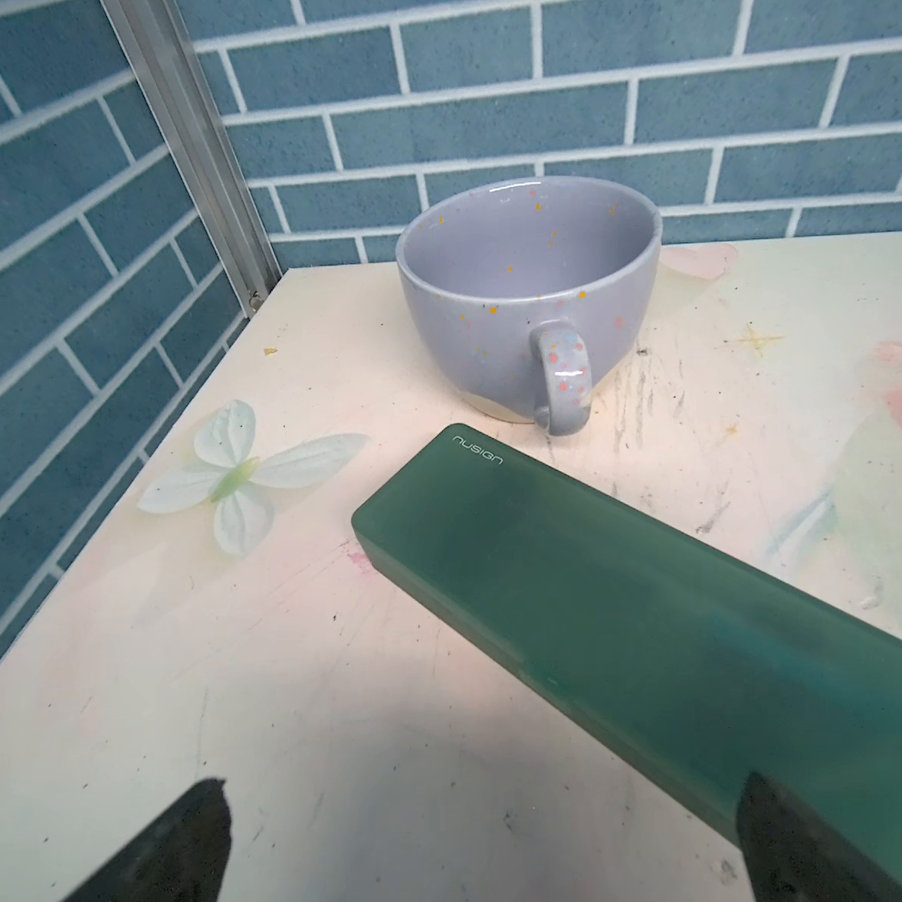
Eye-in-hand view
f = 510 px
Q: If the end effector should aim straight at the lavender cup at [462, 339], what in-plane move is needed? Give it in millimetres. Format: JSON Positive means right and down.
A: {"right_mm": -10, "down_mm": -37}
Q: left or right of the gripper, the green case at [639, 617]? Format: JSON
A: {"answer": "right"}
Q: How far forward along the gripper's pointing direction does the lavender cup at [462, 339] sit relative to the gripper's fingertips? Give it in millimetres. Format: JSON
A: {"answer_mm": 163}
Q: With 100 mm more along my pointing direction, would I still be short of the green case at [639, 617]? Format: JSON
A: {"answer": false}
